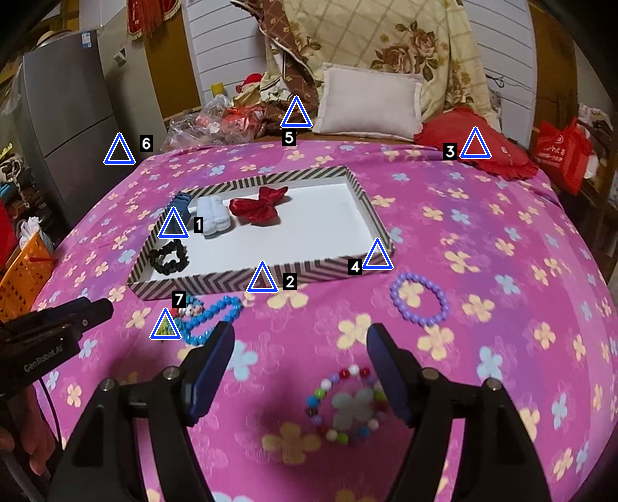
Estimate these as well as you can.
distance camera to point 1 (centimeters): 34.5
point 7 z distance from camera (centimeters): 24.0
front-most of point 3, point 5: point 3
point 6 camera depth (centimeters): 102.3
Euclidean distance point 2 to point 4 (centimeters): 12.2
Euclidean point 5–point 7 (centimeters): 82.9
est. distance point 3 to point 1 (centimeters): 76.4
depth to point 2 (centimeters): 24.7
